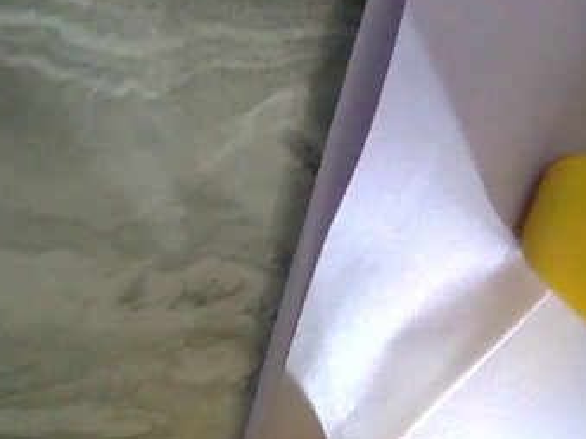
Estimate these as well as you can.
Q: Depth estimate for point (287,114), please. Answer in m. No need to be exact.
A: roughly 0.07 metres
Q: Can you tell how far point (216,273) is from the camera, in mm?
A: roughly 71 millimetres
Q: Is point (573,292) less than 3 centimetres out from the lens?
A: no
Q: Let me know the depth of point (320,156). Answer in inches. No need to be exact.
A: roughly 3 inches
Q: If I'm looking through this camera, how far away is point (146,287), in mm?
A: roughly 67 millimetres
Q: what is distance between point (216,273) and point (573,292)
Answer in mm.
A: roughly 46 millimetres
